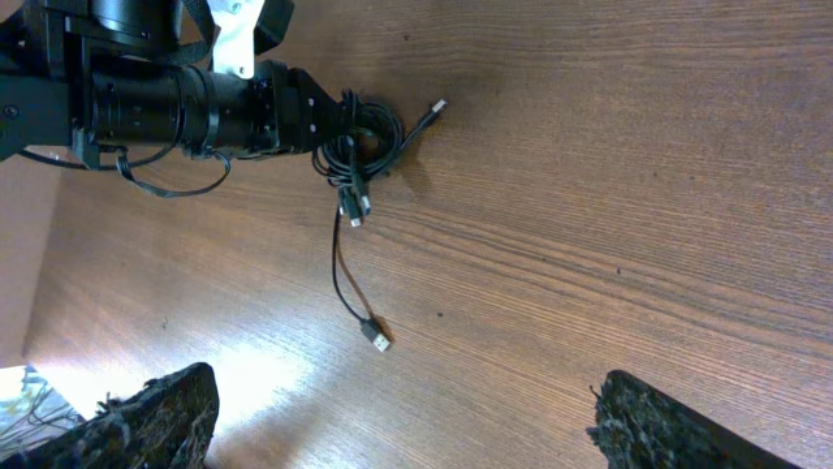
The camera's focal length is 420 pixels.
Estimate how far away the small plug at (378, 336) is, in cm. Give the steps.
Actual size ≈ 3.1 cm
Opposite edges: (364, 322), (388, 346)
Size in the image = sqrt((388 - 364)^2 + (346 - 322)^2) = 34 px
Distance from the camera = focal length * actual size / size in the image = 420 * 3.1 / 34 = 38.3 cm
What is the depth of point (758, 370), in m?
0.249
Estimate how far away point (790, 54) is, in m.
0.258
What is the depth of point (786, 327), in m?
0.244
